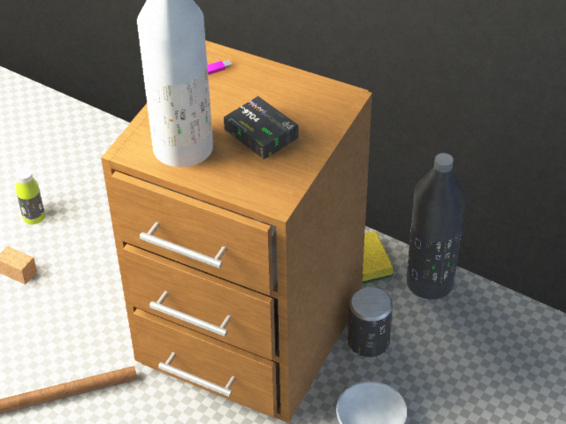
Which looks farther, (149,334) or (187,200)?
(149,334)

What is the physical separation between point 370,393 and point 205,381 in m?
0.28

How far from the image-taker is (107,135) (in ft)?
8.34

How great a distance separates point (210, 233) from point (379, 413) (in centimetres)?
49.7

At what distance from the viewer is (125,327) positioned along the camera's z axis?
7.209 feet

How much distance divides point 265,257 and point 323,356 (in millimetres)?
422

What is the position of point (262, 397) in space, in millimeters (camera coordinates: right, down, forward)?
(-34, 304, 2014)

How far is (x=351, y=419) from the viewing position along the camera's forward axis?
2052mm

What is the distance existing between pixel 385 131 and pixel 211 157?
2.920 ft

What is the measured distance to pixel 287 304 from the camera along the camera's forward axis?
1829 millimetres

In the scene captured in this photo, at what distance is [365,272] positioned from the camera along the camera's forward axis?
88.35 inches

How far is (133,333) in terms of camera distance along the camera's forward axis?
208.5 cm

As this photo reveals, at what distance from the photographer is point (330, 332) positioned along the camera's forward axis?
211.1cm

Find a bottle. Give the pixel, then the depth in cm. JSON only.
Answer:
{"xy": [29, 197], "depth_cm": 232.0}

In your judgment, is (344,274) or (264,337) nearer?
(264,337)

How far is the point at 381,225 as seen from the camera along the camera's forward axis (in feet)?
9.26

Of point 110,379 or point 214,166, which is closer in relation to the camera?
point 214,166

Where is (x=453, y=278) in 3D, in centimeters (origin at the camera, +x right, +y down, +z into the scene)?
(30.7, 12.0, 222.1)
